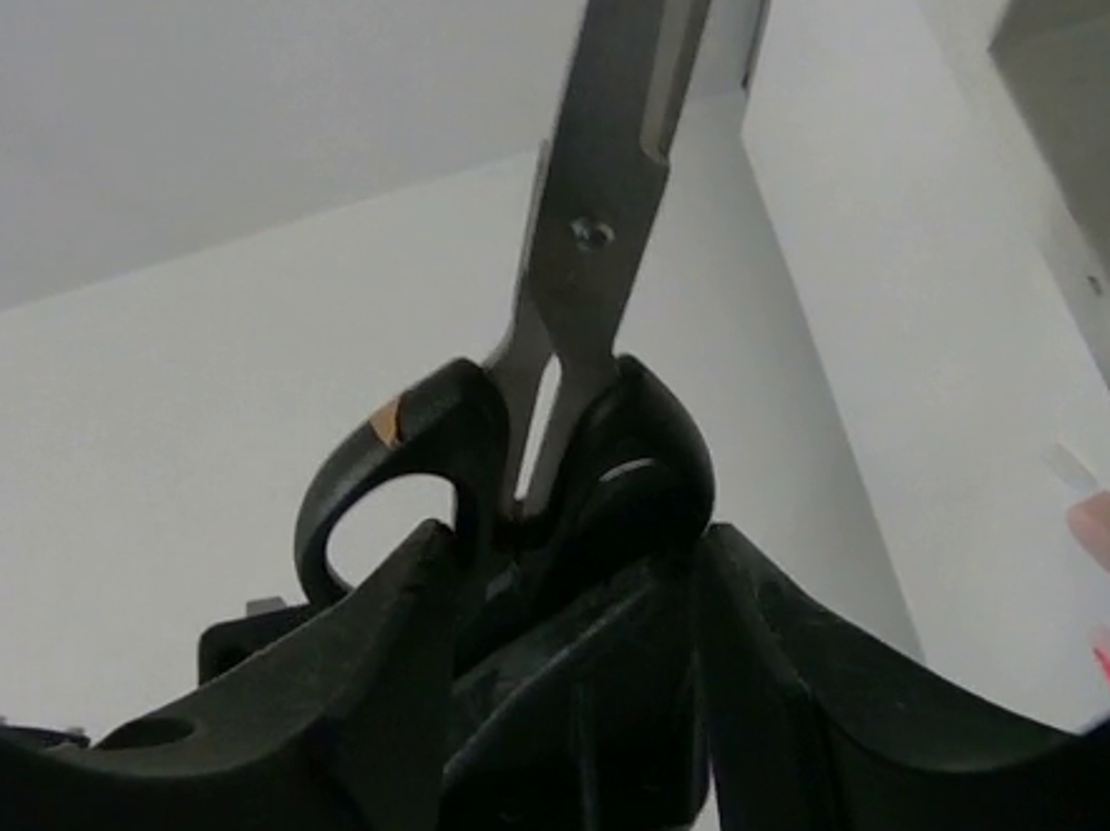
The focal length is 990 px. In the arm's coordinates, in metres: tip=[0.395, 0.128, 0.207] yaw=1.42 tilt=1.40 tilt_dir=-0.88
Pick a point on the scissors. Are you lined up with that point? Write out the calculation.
Scissors: at (620, 474)
Where the gripper would land if lowered straight down: (577, 542)
Error right in the picture ~ -0.009 m (as if seen from straight overhead; perspective puts the point's pixel right of the landing spot)
Error up in the picture ~ 0.002 m
Picture right, in the arm's axes = (cos(yaw), sin(yaw)) = (cos(1.42), sin(1.42)) = (0.150, 0.989)
Picture up, in the arm's axes = (-sin(yaw), cos(yaw)) = (-0.989, 0.150)
Move = error right * picture right + error up * picture up = -0.009 * (0.150, 0.989) + 0.002 * (-0.989, 0.150) = (-0.003, -0.009) m
Target = tip + move = (0.395, 0.128) + (-0.003, -0.009) = (0.392, 0.119) m
Length of the move = sqrt((-0.003)**2 + (-0.009)**2) = 0.009 m
Lined up (within 0.02 m)? 0.009 < 0.02, so yes
